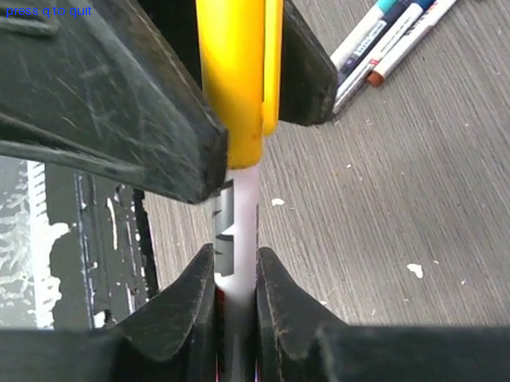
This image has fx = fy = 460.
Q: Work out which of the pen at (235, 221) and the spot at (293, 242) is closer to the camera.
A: pen at (235, 221)
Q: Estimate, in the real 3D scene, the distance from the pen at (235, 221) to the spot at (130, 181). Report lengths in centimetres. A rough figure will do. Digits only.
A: 3
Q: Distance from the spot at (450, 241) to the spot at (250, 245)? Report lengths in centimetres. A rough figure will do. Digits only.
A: 22
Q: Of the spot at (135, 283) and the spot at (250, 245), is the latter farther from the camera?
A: no
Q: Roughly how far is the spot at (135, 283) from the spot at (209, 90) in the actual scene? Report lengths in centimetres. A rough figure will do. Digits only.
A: 32
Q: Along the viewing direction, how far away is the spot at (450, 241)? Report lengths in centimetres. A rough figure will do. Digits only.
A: 28
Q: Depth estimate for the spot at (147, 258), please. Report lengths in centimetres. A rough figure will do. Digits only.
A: 38
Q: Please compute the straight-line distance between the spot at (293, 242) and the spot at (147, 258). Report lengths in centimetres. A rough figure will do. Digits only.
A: 13
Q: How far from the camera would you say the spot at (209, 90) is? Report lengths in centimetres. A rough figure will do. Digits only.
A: 8
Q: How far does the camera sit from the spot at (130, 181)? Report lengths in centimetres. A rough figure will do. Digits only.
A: 8
